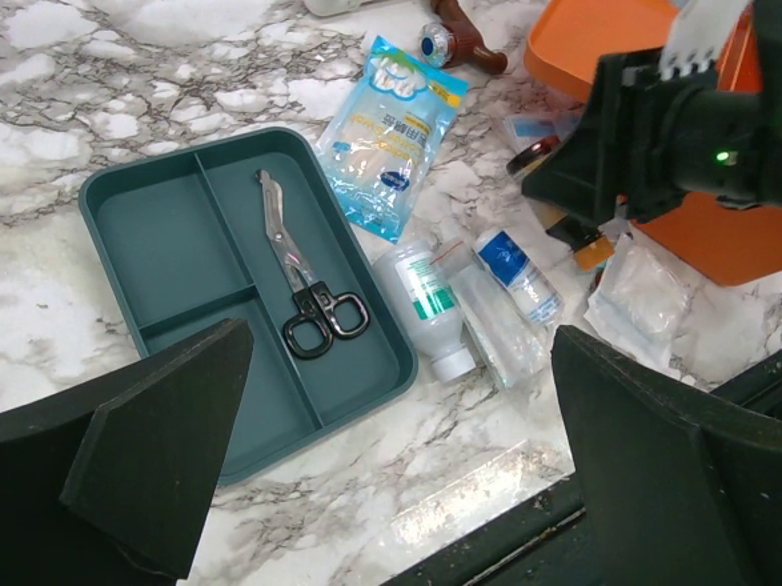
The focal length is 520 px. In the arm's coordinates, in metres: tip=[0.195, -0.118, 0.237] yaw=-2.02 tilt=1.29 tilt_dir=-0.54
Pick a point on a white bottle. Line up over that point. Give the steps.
White bottle: pixel (418, 292)
Spot straight below the gripper: (300, 425)
Error right in the image ≈ 0.068 m
Error up in the image ≈ 0.087 m
Image right, in the arm's axes = (cos(yaw), sin(yaw)) = (cos(-2.02), sin(-2.02)) = (-0.434, -0.901)
Image up, in the arm's axes = (-sin(yaw), cos(yaw)) = (0.901, -0.434)
Move = error right × image right + error up × image up = 0.068 × (-0.434, -0.901) + 0.087 × (0.901, -0.434) = (0.049, -0.099) m
Goal = tip + move = (0.195, -0.118) + (0.049, -0.099) = (0.244, -0.217) m
Length of the move = √(0.049² + (-0.099)²) = 0.110 m
Already lined up (within 0.02 m)? 0.110 ≥ 0.02, so no
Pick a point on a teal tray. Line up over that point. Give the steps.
Teal tray: pixel (176, 219)
Spot straight below the gripper: (300, 425)
Error right in the image ≈ -0.098 m
Error up in the image ≈ 0.136 m
Image right, in the arm's axes = (cos(yaw), sin(yaw)) = (cos(-2.02), sin(-2.02)) = (-0.434, -0.901)
Image up, in the arm's axes = (-sin(yaw), cos(yaw)) = (0.901, -0.434)
Move = error right × image right + error up × image up = -0.098 × (-0.434, -0.901) + 0.136 × (0.901, -0.434) = (0.165, 0.029) m
Goal = tip + move = (0.195, -0.118) + (0.165, 0.029) = (0.360, -0.089) m
Length of the move = √(0.165² + 0.029²) = 0.168 m
Already lined up (within 0.02 m)? 0.168 ≥ 0.02, so no
